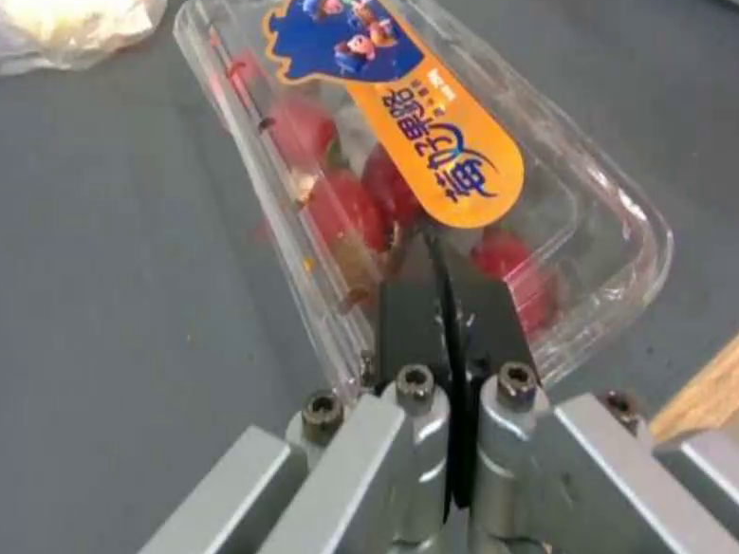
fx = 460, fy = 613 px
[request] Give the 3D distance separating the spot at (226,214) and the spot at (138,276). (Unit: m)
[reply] About 0.04 m
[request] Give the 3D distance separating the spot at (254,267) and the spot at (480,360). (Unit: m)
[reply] About 0.10 m
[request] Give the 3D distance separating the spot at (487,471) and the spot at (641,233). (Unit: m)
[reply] About 0.13 m
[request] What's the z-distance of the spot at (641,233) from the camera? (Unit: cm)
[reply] About 18 cm
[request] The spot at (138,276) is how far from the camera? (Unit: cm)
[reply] About 17 cm
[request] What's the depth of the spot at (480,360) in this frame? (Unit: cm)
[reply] About 10 cm
